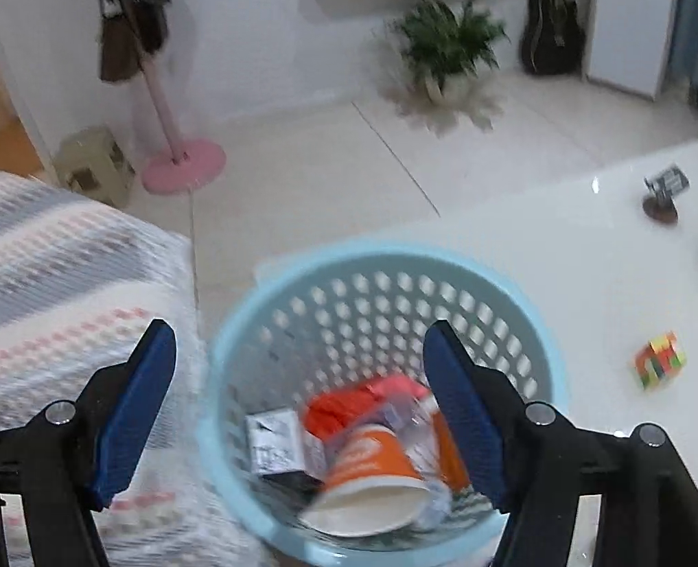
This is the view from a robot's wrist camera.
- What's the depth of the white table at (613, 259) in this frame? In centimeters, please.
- Looks like 65.4 cm.
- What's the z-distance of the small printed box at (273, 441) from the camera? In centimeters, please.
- 31.8 cm.
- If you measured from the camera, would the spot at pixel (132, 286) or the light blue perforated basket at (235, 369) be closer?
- The spot at pixel (132, 286), by the look of it.
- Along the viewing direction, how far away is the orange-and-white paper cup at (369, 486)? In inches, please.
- Looks like 11.3 in.
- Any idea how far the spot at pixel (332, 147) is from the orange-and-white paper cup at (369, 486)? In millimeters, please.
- 1499 mm or so.
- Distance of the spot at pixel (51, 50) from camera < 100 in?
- Yes.
